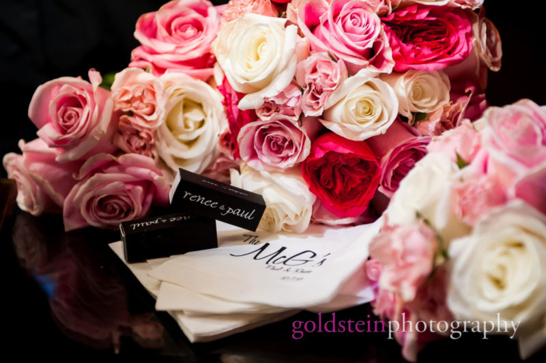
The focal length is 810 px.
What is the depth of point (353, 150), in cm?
49.7
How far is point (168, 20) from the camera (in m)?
0.568
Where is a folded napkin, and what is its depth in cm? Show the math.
Pixel: (259, 278)
Endpoints: (151, 292), (364, 261)
Size in the image = sqrt((364 - 151)**2 + (292 - 261)**2) = 215 px
Actual size ~ 12.1 cm
Distance = focal length * actual size / size in the image = 810 * 12.1 / 215 = 45.6 cm
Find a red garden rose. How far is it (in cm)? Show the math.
Pixel: (428, 37)
Endpoints: (388, 37), (471, 36)
Size in the image = sqrt((471 - 388)**2 + (37 - 36)**2) = 83 px
Actual size ~ 5.1 cm
Distance = focal length * actual size / size in the image = 810 * 5.1 / 83 = 49.8 cm
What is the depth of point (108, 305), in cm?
46.3
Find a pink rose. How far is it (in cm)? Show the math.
Pixel: (113, 192)
Endpoints: (63, 211), (161, 174)
Size in the image = sqrt((161 - 63)**2 + (211 - 174)**2) = 105 px
Actual size ~ 6.9 cm
Distance = focal length * actual size / size in the image = 810 * 6.9 / 105 = 53.2 cm
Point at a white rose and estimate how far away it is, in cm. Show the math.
Pixel: (189, 123)
Endpoints: (188, 170), (190, 76)
Size in the image = sqrt((190 - 188)**2 + (170 - 76)**2) = 94 px
Actual size ~ 6.3 cm
Distance = focal length * actual size / size in the image = 810 * 6.3 / 94 = 54.3 cm
